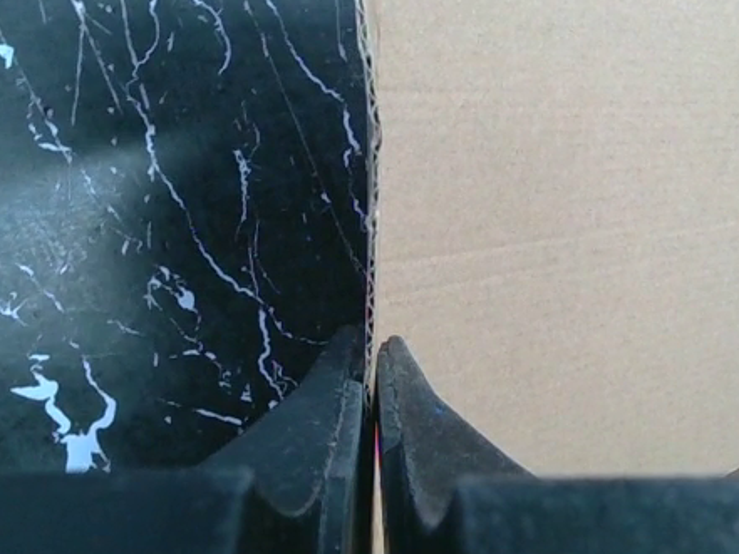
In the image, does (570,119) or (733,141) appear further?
(733,141)

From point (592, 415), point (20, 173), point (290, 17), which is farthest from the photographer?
point (290, 17)

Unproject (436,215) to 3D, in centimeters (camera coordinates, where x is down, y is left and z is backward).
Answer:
(-1.5, -1.6, -17.0)

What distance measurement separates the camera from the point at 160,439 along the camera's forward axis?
0.259m

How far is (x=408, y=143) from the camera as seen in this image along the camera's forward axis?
162 millimetres

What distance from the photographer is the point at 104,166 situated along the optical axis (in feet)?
0.846

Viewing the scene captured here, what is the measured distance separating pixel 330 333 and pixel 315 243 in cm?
3.7

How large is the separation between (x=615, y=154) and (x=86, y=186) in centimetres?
17.7

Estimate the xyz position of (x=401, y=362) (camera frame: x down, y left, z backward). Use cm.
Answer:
(1.4, -0.5, -12.4)

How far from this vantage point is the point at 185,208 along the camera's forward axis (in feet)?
0.882

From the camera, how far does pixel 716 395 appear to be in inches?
10.16

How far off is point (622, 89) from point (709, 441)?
13.8cm

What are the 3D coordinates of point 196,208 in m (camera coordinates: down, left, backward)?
(-0.026, 0.064, -0.271)

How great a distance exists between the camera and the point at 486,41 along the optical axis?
0.558ft

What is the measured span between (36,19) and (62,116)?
35 millimetres

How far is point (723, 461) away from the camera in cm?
27.1

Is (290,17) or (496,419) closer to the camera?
(496,419)

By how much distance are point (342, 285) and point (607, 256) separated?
116 millimetres

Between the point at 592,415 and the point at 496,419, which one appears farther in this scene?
the point at 592,415

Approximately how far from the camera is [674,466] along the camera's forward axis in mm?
252

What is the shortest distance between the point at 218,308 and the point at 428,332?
0.120m

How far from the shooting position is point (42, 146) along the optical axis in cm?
24.9

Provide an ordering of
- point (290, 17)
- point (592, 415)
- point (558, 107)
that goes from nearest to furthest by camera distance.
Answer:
point (558, 107), point (592, 415), point (290, 17)
